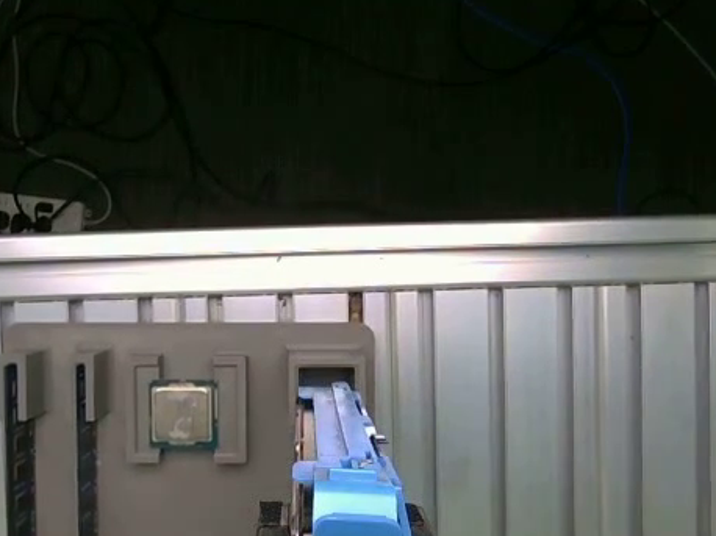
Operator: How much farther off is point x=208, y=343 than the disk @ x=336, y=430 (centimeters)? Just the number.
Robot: 14.4
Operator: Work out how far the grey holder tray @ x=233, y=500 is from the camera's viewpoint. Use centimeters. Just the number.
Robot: 33.8
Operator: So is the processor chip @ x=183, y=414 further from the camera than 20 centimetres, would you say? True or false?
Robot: true
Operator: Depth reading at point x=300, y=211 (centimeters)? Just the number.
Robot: 117.9
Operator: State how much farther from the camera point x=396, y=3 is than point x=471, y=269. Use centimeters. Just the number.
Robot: 84.0
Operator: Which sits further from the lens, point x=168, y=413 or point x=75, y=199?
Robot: point x=75, y=199
